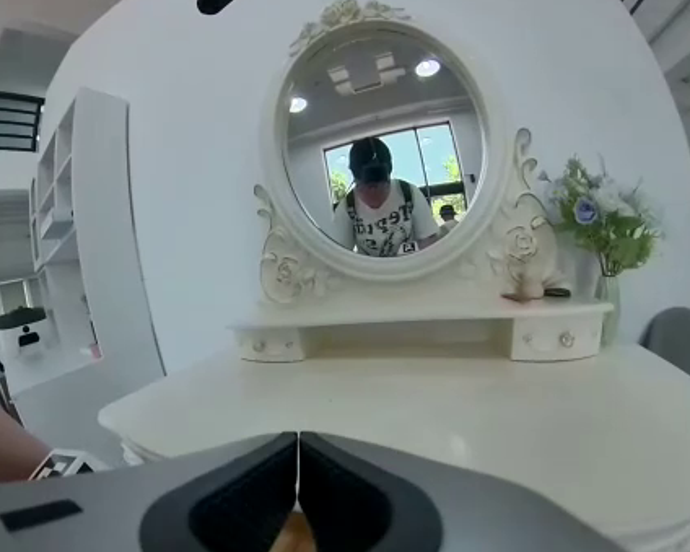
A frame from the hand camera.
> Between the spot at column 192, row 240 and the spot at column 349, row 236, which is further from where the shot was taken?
The spot at column 192, row 240 lies farther out.
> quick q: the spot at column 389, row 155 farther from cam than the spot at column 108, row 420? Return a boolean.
True
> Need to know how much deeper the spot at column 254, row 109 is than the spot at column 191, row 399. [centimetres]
My estimate is 23.2 centimeters.
